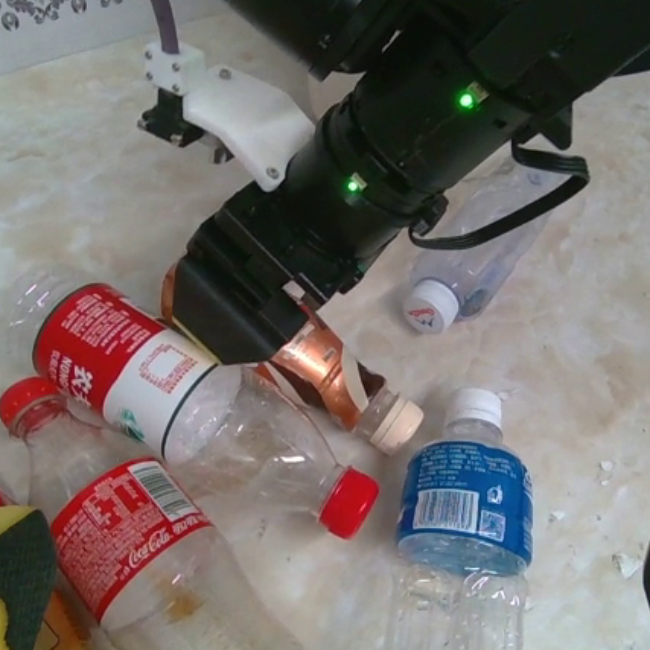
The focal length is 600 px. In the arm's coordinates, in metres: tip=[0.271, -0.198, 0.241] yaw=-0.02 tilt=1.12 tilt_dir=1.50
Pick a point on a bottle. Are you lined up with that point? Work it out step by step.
Bottle: at (146, 562)
Where the gripper would land if lowered vertically: below the image
Offset right in the image ≈ -0.065 m
Offset up in the image ≈ 0.042 m
Image right, in the arm's axes = (cos(yaw), sin(yaw)) = (cos(-0.02), sin(-0.02)) = (1.000, -0.020)
Image up, in the arm's axes = (-sin(yaw), cos(yaw)) = (0.020, 1.000)
Move = offset right · image right + offset up · image up = -0.065 · (1.000, -0.020) + 0.042 · (0.020, 1.000) = (-0.064, 0.043) m
Target = tip + move = (0.271, -0.198) + (-0.064, 0.043) = (0.207, -0.155) m
Distance to move = √((-0.064)² + 0.043²) = 0.077 m
Lined up (within 0.02 m)? 0.077 ≥ 0.02, so no
